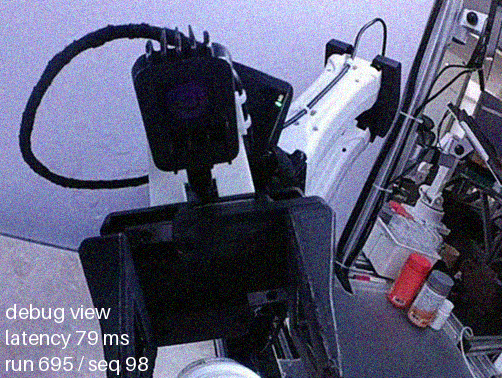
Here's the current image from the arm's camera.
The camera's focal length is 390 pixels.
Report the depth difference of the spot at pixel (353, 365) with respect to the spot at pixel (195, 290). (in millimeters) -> 371 millimetres
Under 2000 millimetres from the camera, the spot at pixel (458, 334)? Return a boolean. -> true
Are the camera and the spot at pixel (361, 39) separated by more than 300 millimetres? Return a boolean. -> true
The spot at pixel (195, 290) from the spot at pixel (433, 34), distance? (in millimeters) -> 658 millimetres
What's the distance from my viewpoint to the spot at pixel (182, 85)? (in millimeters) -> 129 millimetres
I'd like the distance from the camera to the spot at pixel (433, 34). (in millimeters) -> 622 millimetres
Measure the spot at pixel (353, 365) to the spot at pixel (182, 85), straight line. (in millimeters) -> 547 millimetres
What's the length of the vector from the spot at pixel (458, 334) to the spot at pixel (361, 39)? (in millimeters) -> 620 millimetres
